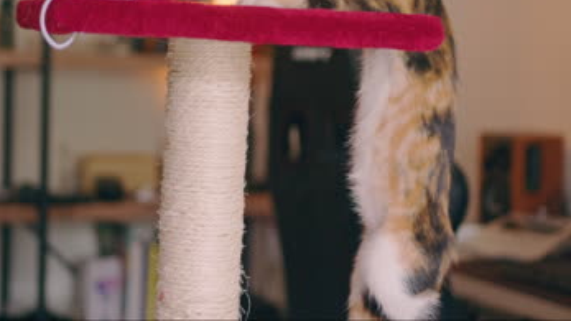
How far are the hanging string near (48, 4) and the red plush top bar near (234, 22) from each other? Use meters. 0.19
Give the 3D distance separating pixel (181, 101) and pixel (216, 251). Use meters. 0.17
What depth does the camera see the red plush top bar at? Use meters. 1.12
